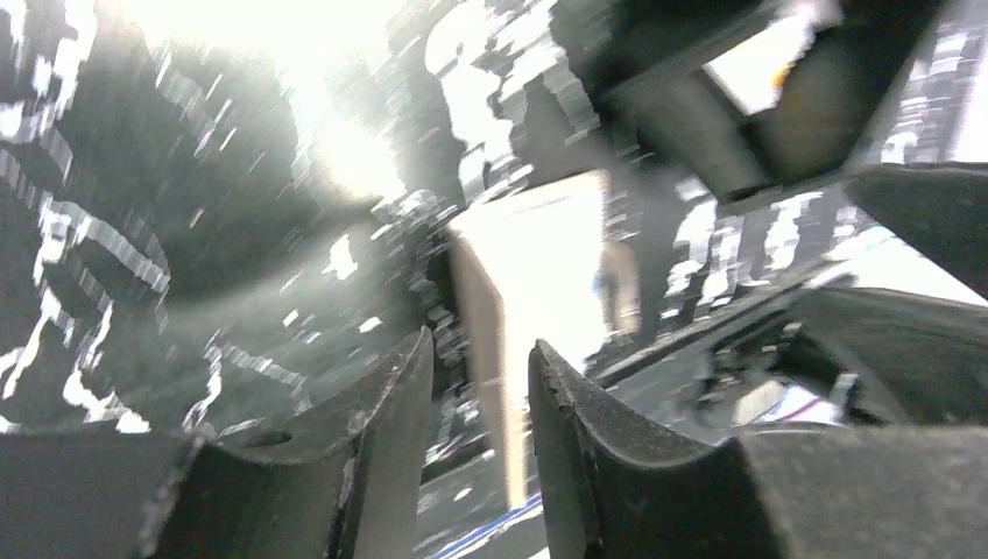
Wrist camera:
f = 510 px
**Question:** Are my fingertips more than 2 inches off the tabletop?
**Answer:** Yes.

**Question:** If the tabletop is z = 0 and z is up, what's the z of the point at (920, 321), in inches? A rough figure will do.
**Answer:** Roughly 6 inches.

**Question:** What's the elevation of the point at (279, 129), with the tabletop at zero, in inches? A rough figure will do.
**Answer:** Roughly 0 inches.

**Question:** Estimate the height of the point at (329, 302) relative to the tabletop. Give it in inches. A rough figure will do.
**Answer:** Roughly 0 inches.

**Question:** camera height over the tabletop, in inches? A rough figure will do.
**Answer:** Roughly 8 inches.

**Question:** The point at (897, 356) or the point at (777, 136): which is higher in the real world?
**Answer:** The point at (897, 356).

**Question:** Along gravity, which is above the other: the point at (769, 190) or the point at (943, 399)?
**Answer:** The point at (943, 399).

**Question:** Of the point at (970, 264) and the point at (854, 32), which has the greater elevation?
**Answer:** The point at (970, 264).

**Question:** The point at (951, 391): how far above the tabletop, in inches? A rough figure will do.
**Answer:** Roughly 7 inches.

